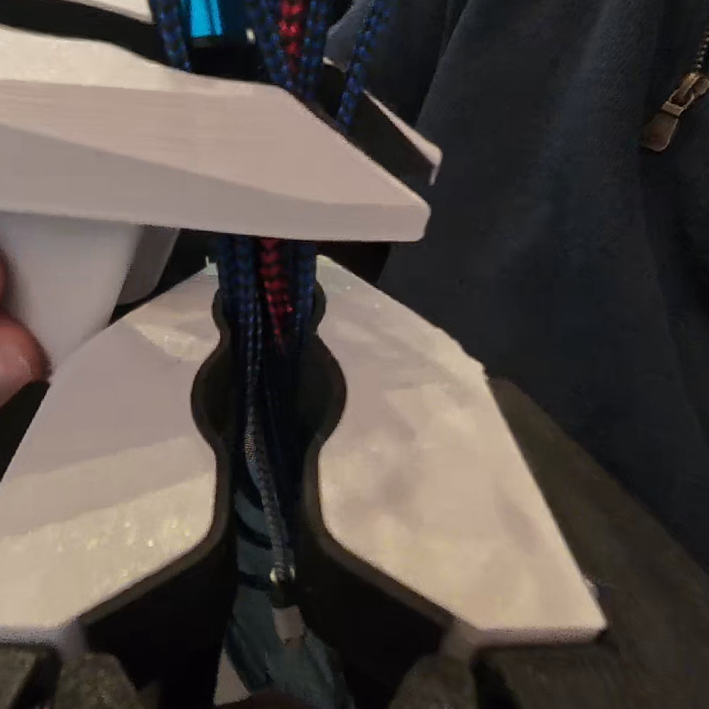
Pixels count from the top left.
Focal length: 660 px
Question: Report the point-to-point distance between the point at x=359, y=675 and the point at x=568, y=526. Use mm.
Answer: 113

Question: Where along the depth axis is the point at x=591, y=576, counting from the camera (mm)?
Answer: 72

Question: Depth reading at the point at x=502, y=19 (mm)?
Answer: 313

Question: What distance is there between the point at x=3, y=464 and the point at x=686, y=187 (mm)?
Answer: 262

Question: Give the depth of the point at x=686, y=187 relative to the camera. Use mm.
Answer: 264

